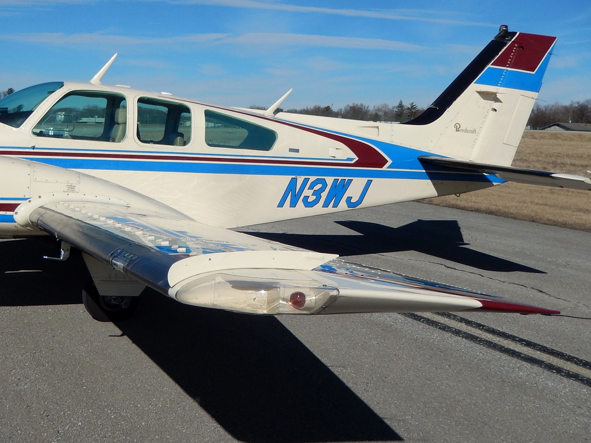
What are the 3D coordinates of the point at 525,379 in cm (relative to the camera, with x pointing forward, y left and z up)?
(402, -187, -129)

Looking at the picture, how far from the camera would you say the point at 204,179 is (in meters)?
6.16

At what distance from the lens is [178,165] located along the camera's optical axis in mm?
5984

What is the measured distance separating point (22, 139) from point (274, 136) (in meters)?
2.98

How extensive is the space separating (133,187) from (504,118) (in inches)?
242

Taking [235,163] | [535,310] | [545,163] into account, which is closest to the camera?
[535,310]

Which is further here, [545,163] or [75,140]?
[545,163]

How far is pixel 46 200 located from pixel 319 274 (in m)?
3.40

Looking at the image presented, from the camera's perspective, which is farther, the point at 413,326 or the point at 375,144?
the point at 375,144

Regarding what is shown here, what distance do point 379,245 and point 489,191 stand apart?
8998 millimetres

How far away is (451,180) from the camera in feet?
25.6

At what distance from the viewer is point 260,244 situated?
3.87m

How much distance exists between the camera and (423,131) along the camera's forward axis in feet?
25.8

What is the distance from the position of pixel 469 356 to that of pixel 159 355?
106 inches

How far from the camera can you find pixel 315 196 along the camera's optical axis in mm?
6984

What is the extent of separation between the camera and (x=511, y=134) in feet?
27.6

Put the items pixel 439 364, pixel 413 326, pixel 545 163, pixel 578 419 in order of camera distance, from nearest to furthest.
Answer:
pixel 578 419, pixel 439 364, pixel 413 326, pixel 545 163

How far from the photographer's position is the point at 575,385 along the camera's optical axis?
3.96 meters

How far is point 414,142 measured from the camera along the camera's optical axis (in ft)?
25.4

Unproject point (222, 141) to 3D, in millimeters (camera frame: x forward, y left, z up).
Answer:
(6238, 926, 1017)

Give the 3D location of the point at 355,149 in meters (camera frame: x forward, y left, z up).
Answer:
(7.14, -0.87, 1.04)

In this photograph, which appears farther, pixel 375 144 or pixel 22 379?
pixel 375 144

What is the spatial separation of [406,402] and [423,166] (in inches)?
188
